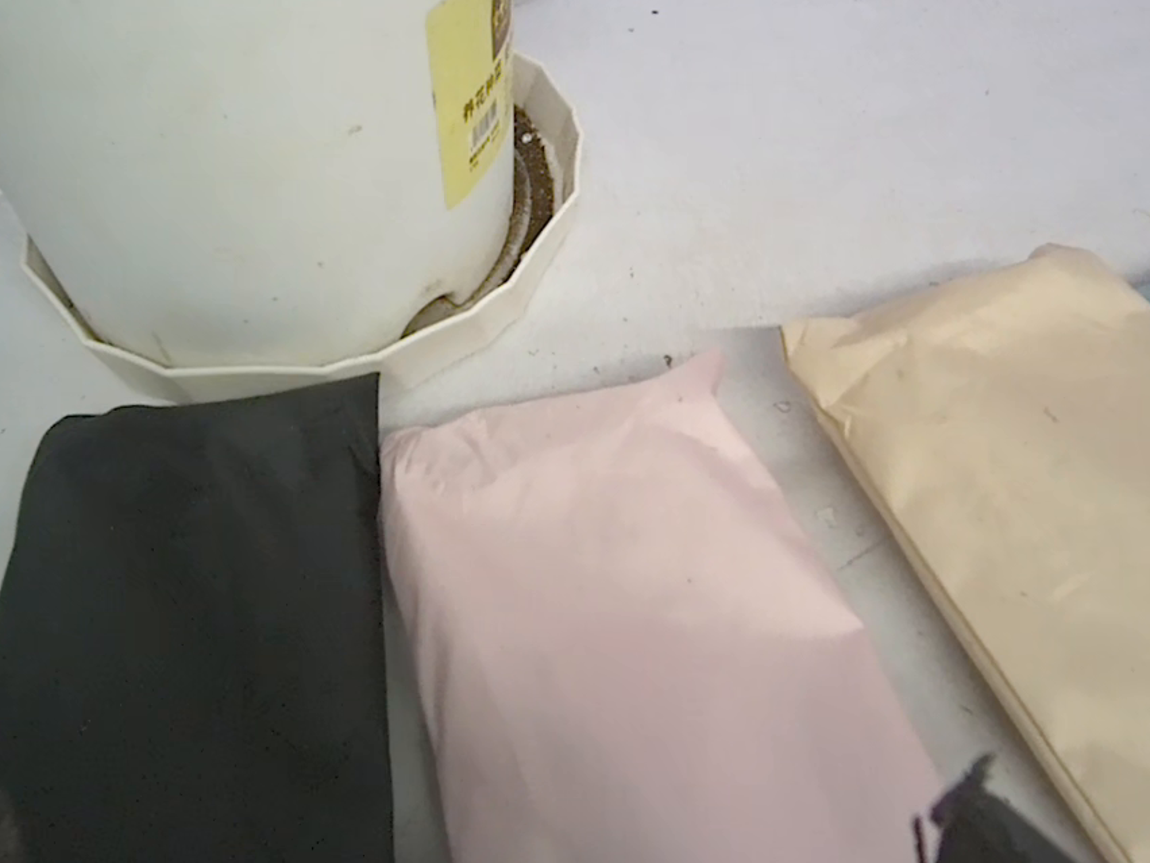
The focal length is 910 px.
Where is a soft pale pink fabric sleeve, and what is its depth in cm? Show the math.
Position in the image: (690, 777)
Edges: (448, 836), (914, 736)
Apparent size = √((914 − 448)² + (836 − 736)²) = 477 px
True size ≈ 8.3 cm
Distance = focal length × true size / apparent size = 910 × 8.3 / 477 = 15.8 cm
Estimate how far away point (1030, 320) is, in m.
0.20
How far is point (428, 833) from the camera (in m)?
0.17
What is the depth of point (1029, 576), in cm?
17.2
